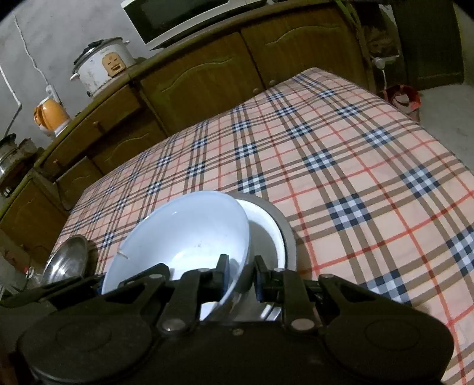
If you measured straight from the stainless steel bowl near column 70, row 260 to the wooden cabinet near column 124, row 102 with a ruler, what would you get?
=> 54.7 cm
